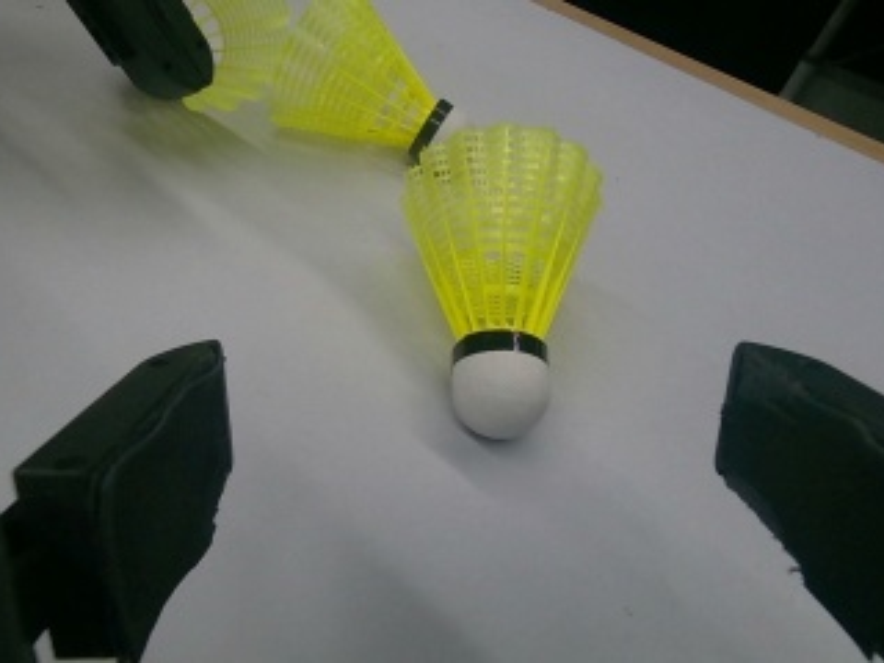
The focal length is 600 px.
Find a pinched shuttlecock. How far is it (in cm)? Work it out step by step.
Pixel: (501, 200)
Endpoints: (453, 385), (519, 128)
Size in pixels = sqrt((519 - 453)^2 + (385 - 128)^2) = 265 px
Actual size ≈ 7.3 cm
Distance = focal length * actual size / size in pixels = 600 * 7.3 / 265 = 16.5 cm
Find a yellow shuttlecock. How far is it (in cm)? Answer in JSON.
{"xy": [244, 34], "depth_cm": 22.9}
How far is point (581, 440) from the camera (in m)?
0.171
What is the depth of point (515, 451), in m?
0.164
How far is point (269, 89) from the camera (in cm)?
24.6
